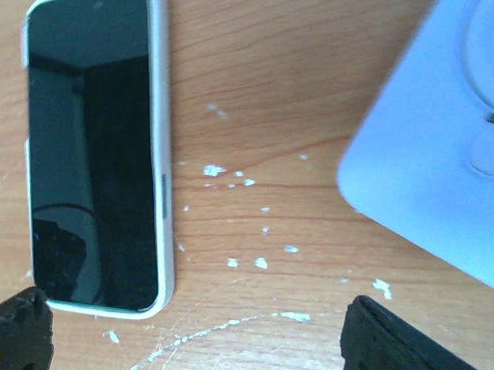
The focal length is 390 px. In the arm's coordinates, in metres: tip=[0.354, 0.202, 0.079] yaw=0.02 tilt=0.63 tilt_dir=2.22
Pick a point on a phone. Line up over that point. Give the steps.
Phone: pixel (96, 37)
Spot straight below the gripper: (268, 256)
Gap right in the image ≈ -0.074 m
Gap up in the image ≈ 0.098 m
Image right, in the arm's axes = (cos(yaw), sin(yaw)) = (cos(0.02), sin(0.02)) = (1.000, 0.020)
Image up, in the arm's axes = (-sin(yaw), cos(yaw)) = (-0.020, 1.000)
Move = gap right * image right + gap up * image up = -0.074 * (1.000, 0.020) + 0.098 * (-0.020, 1.000) = (-0.076, 0.097) m
Target = tip + move = (0.354, 0.202) + (-0.076, 0.097) = (0.278, 0.299) m
Distance to move = sqrt((-0.076)^2 + 0.097^2) = 0.123 m
Lined up before the move (within 0.02 m)? 0.123 >= 0.02, so no
